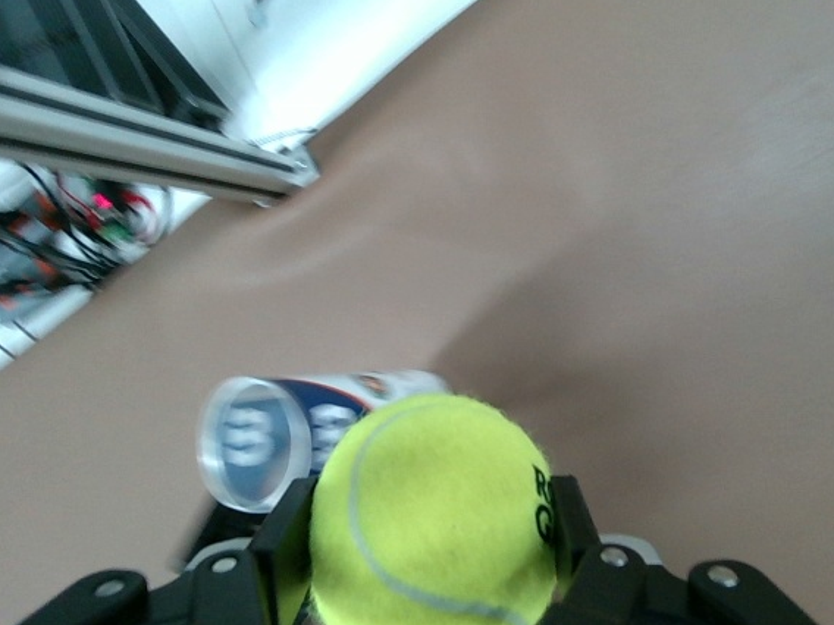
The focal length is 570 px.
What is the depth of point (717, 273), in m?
0.470
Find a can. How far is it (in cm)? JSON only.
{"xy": [270, 433], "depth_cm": 23.0}
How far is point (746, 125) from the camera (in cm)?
45.8
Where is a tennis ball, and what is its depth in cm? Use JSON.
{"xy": [433, 503], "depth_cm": 13.0}
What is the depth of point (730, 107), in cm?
46.2
